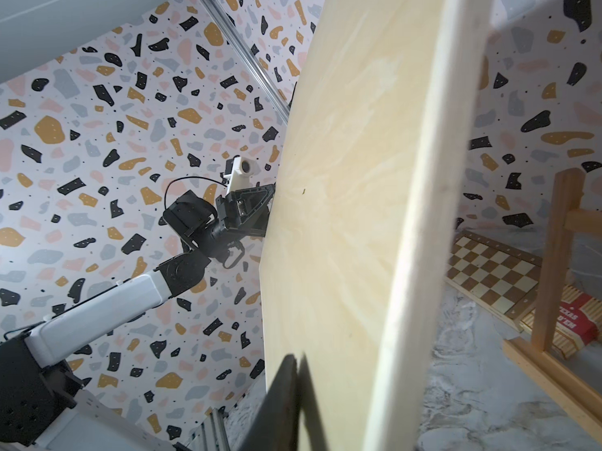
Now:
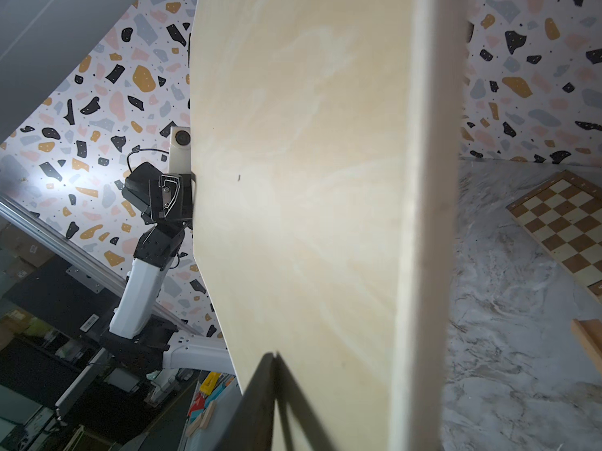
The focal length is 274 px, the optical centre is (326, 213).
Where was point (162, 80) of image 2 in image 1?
[75, 134]
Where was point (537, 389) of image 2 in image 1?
[489, 422]
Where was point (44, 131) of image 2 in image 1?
out of view
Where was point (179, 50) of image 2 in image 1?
[104, 109]
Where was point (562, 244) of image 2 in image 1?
[476, 284]
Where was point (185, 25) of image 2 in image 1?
[117, 88]
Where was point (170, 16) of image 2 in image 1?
[101, 77]
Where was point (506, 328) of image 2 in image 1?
[449, 370]
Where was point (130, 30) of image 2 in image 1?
[44, 81]
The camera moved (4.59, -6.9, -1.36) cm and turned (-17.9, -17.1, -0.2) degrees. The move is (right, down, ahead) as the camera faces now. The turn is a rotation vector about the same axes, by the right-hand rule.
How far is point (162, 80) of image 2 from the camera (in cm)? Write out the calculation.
Same point in image 1: (75, 134)
Lens distortion: small, but non-square pixels can throw off triangulation
Estimated depth ~ 77.4 cm
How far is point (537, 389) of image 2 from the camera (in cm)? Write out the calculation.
Same point in image 1: (489, 422)
Lens distortion: small, but non-square pixels can throw off triangulation
Estimated depth ~ 36.2 cm
